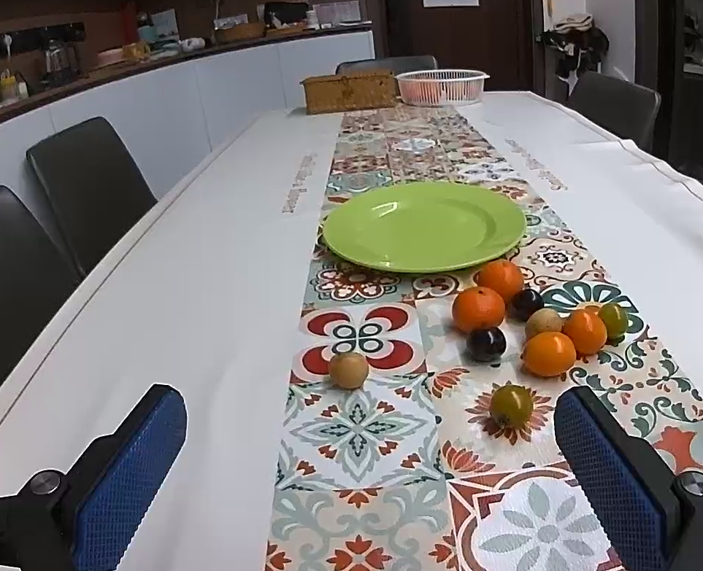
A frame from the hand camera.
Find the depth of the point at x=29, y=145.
883mm
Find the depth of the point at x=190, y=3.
1981mm
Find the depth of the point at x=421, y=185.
560mm
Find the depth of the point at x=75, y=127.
1015mm
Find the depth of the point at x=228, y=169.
815mm
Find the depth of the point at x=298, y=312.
391mm
